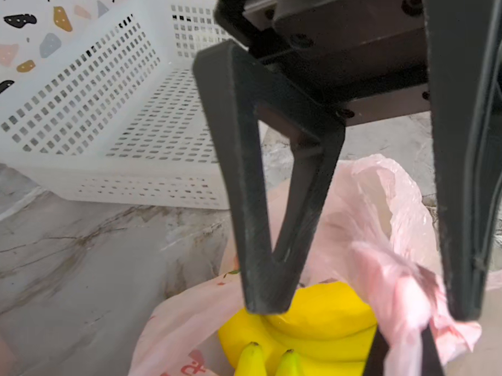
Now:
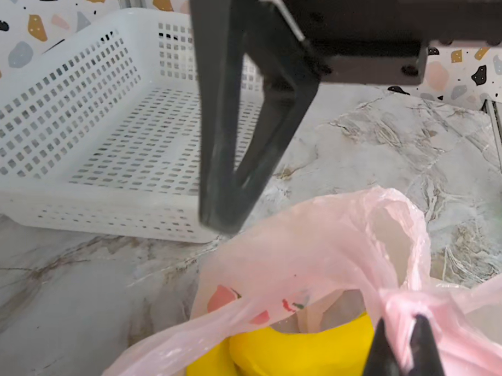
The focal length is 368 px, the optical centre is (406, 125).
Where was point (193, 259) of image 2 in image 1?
[218, 224]
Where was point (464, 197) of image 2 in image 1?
hidden
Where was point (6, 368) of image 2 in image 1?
[63, 320]
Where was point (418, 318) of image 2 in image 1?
moved
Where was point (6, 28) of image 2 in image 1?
[34, 21]
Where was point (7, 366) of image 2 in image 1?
[64, 319]
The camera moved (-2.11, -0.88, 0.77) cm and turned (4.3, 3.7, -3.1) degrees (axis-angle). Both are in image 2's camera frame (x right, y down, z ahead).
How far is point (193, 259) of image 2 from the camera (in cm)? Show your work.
In image 1: (218, 224)
Lens distortion: small, but non-square pixels can throw off triangulation
Depth by eye ~ 38.6 cm
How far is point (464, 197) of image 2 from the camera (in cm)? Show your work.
In image 1: hidden, so can't triangulate
Depth by eye ~ 55.0 cm
